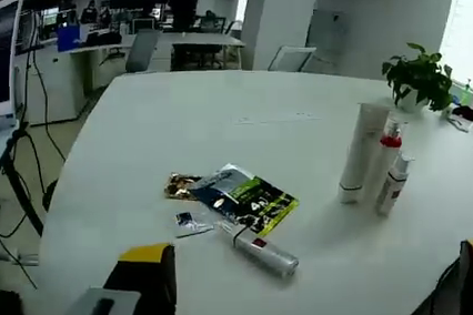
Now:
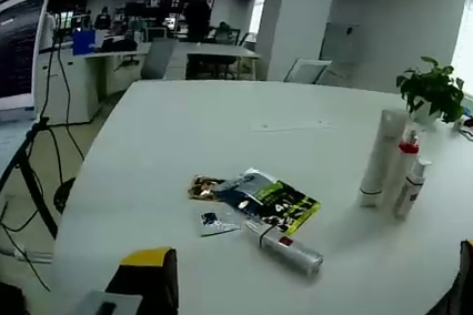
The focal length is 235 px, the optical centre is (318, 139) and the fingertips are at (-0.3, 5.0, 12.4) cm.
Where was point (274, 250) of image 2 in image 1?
[248, 252]
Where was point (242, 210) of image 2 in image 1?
[217, 209]
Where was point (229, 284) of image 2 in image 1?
[204, 287]
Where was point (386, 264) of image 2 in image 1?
[367, 264]
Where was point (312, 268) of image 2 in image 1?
[287, 271]
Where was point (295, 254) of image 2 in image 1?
[269, 256]
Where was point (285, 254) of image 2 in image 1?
[259, 256]
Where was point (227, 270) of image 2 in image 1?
[201, 272]
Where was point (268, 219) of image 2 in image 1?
[243, 218]
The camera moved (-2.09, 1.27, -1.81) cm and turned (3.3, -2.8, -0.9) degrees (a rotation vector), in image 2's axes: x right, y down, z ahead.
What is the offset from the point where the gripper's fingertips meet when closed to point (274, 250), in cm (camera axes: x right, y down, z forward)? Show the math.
In image 1: (248, 252)
Lens distortion: too large to triangulate
Estimated depth ≈ 27.9 cm
Right of the camera ≈ -5.7 cm
Down from the camera ≈ 14.6 cm
Offset = (right, down, depth) - fingertips = (-5.7, 14.6, 27.9) - (-0.3, 5.0, 12.4) = (-5.4, 9.6, 15.5) cm
Between the fingers? no
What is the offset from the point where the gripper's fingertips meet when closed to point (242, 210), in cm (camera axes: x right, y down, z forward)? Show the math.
In image 1: (217, 209)
Lens distortion: too large to triangulate
Estimated depth ≈ 35.2 cm
Right of the camera ≈ -12.2 cm
Down from the camera ≈ 11.5 cm
Offset = (right, down, depth) - fingertips = (-12.2, 11.5, 35.2) - (-0.3, 5.0, 12.4) = (-11.9, 6.5, 22.8) cm
Between the fingers? no
